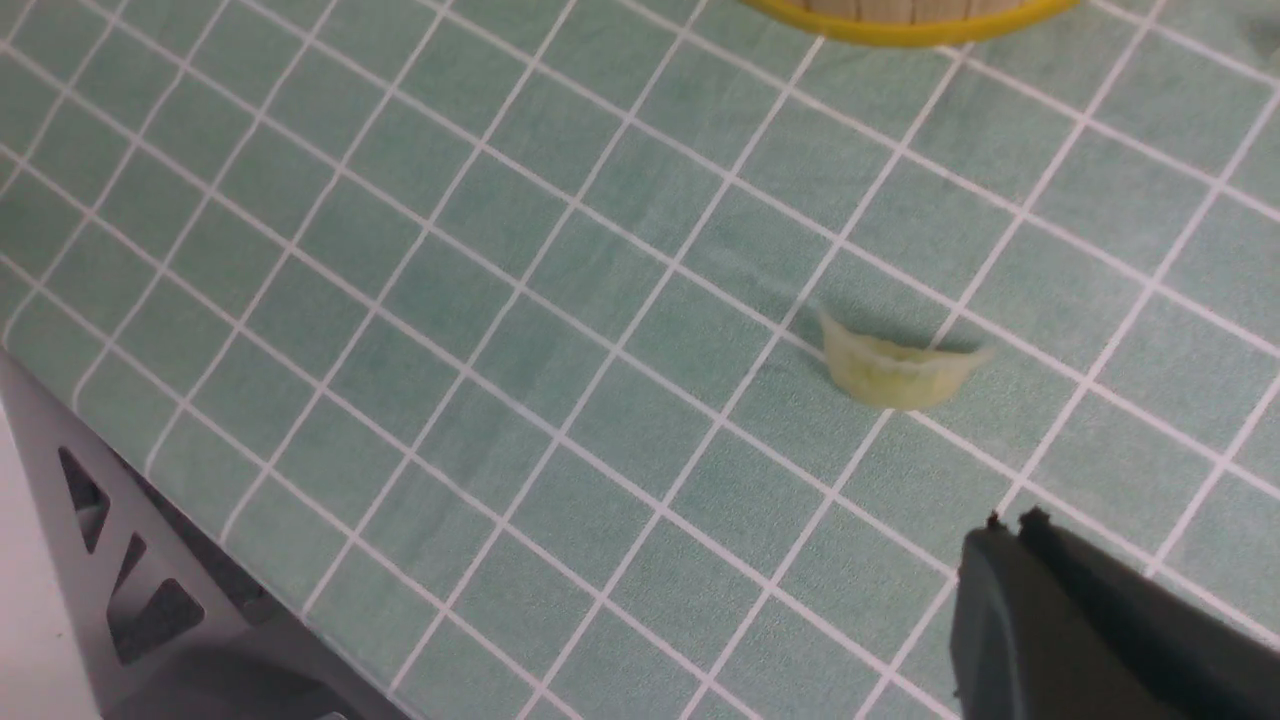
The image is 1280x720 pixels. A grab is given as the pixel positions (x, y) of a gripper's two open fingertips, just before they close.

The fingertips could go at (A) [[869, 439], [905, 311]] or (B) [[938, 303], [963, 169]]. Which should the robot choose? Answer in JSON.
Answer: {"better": "A", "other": "misses"}

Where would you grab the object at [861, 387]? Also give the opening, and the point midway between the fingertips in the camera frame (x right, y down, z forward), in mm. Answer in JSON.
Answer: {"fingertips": [[864, 435], [905, 315]], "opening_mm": 44, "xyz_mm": [79, -1, 316]}

